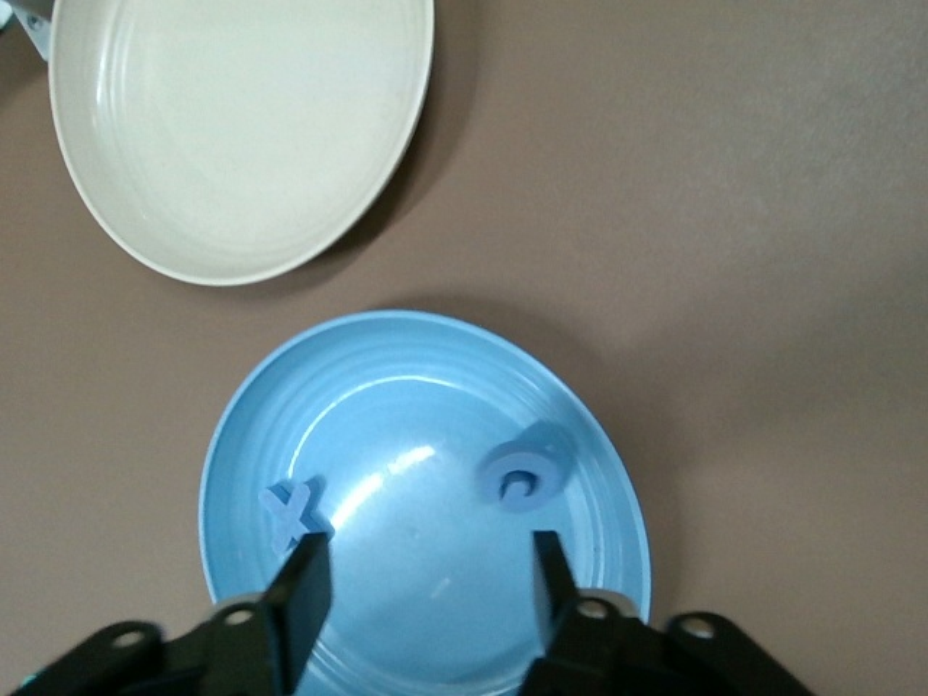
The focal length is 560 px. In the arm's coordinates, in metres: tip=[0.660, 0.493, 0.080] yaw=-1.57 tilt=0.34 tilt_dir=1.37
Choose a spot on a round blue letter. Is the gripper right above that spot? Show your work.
Round blue letter: at (522, 476)
Going straight down, the gripper lands at: (496, 486)
Gap right in the image ≈ 0.011 m
Gap up in the image ≈ 0.005 m
Image right, in the arm's axes = (cos(yaw), sin(yaw)) = (cos(-1.57), sin(-1.57)) = (0.001, -1.000)
Image up, in the arm's axes = (-sin(yaw), cos(yaw)) = (1.000, 0.001)
Move = gap right × image right + gap up × image up = 0.011 × (0.001, -1.000) + 0.005 × (1.000, 0.001) = (0.005, -0.011) m
Goal = tip + move = (0.660, 0.493) + (0.005, -0.011) = (0.665, 0.482) m
Length of the move = √(0.005² + (-0.011)²) = 0.012 m
Lined up (within 0.02 m)? 0.012 < 0.02, so yes
